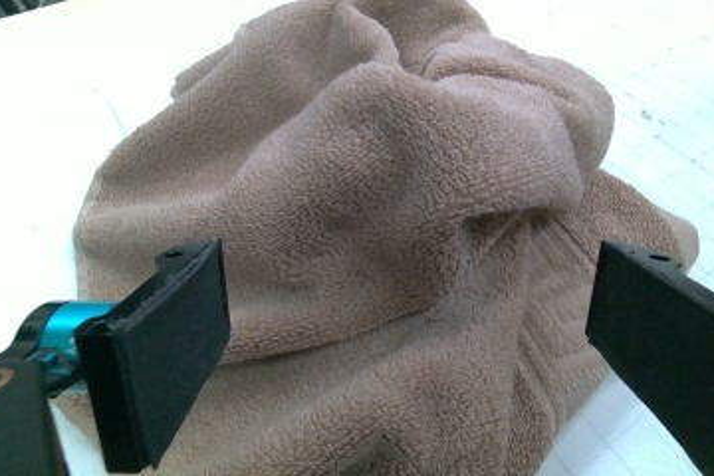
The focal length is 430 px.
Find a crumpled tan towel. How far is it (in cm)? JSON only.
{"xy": [381, 199], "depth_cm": 14.3}
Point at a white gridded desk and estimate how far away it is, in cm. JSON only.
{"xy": [699, 119], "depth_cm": 26.6}
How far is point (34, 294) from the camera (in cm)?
20.5
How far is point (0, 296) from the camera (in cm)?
20.5
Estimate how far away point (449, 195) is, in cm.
13.2
